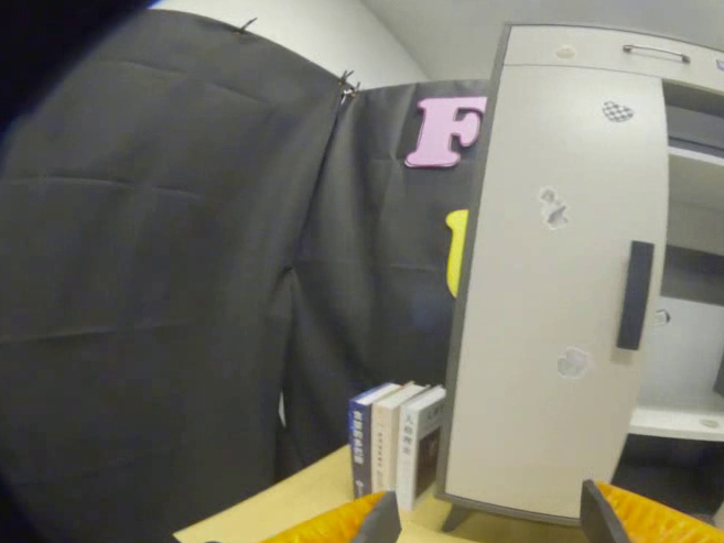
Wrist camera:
(1) Determine whether the pale shoe cabinet at (x=553, y=284) is positioned at a distance of less than 200 millimetres from the camera. Answer in JSON.
Solution: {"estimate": false}
(2) How much further from the camera does the spot at (x=428, y=249) appear to be than the spot at (x=345, y=541) in millimetres? Answer in JSON.
Solution: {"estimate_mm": 853}
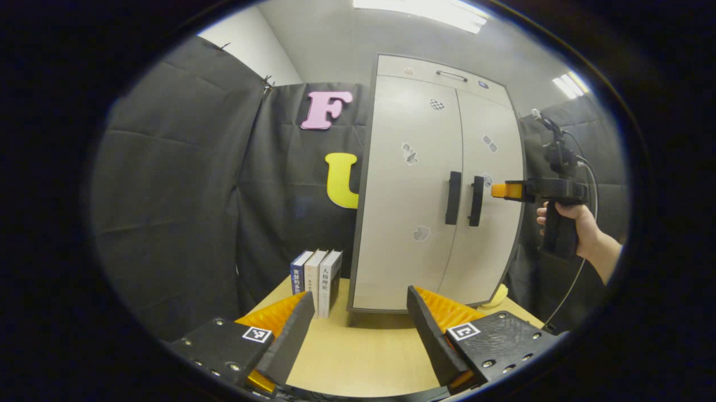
(3) Determine whether the spot at (x=455, y=284) is positioned at a distance of less than 1000 millimetres from the camera. Answer in JSON.
Solution: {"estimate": true}
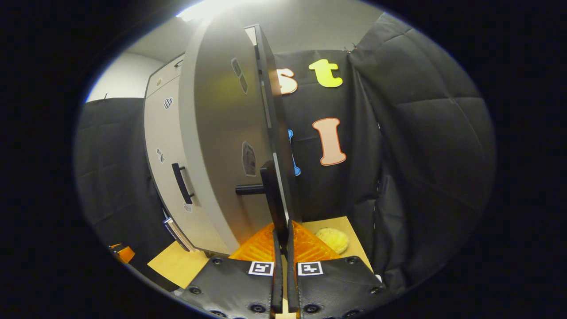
(4) Determine whether the spot at (x=204, y=173) is positioned at a distance of less than 40 millimetres from the camera. Answer in JSON.
Solution: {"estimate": false}
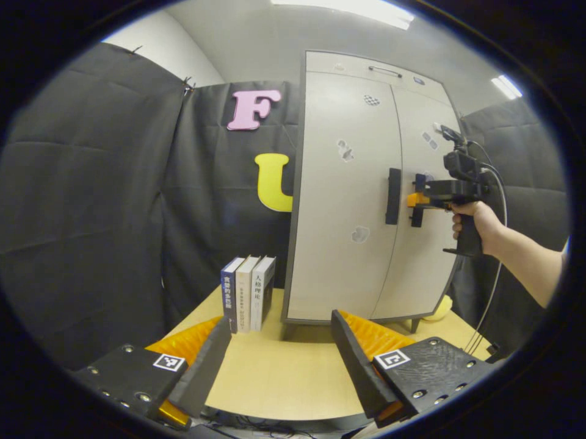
(5) Determine whether the shoe cabinet at (x=358, y=200) is positioned at a distance of less than 800 millimetres from the camera. Answer in JSON.
Solution: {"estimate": true}
